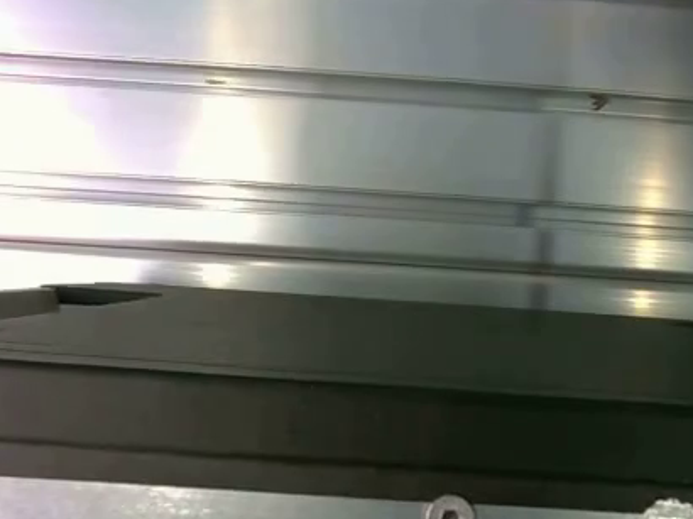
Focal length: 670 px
Measure how much further back the point at (9, 164) is relative to the point at (144, 489). Answer in centimeters. Round it.
approx. 16 cm
Roughly how far is the point at (595, 51) from the point at (181, 5) in the actual scene? Answer in centimeters. Round it.
approx. 14 cm
How far off is the point at (44, 34) from whoever took this picture? Answer in centimeters. Round it.
approx. 23 cm
what is distance between the point at (616, 75) and the point at (44, 34)
Answer in centimeters. Round it.
approx. 19 cm
Is the point at (616, 75) at less than 11 cm from the camera? Write 1 for yes and 0 for no.
0
Between the point at (98, 227) and the point at (144, 489), what's the distance? Answer in centimeters. Round it.
approx. 18 cm
The point at (595, 51) is less than 60 cm from camera, true? Write 1 for yes and 0 for no.
1
